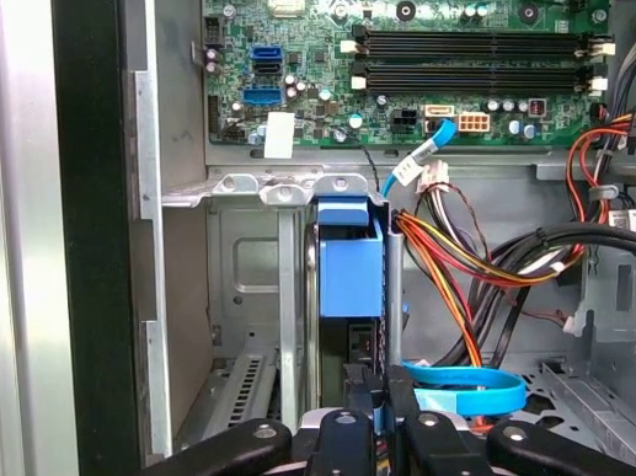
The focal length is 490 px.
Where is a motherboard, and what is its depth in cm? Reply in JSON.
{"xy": [372, 19], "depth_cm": 28.9}
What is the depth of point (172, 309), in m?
0.231
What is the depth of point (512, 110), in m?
0.291
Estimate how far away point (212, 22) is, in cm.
28.0
